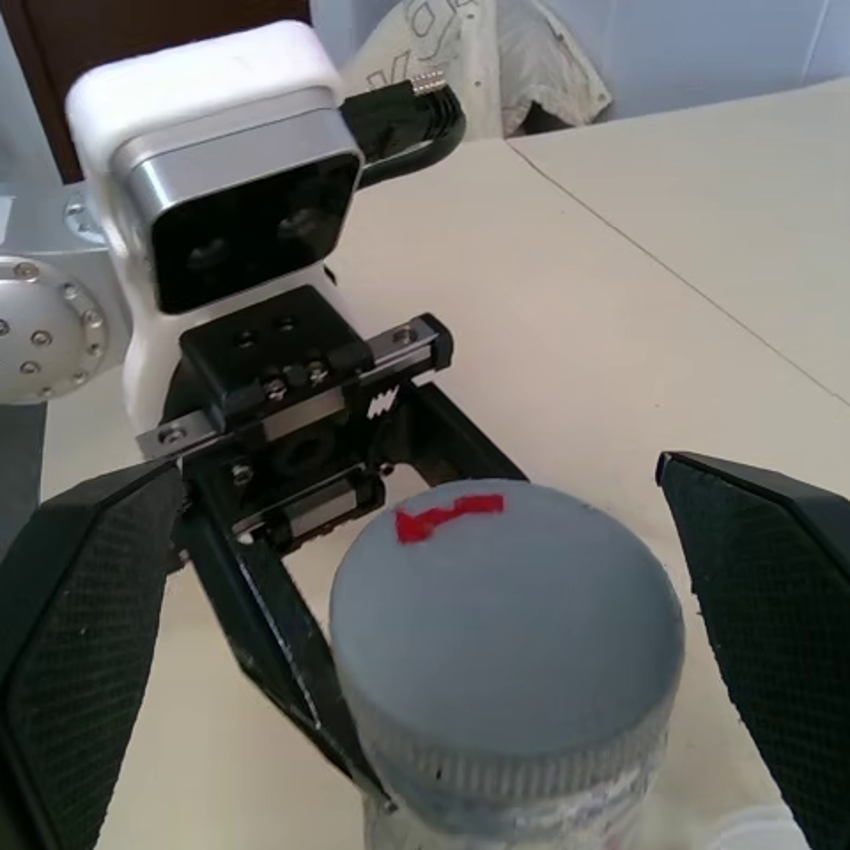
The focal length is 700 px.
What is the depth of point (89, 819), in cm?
6.8
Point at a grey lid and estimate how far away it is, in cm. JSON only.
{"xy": [509, 647], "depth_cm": 8.6}
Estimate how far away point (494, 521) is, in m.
0.100
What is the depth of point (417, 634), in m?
0.088
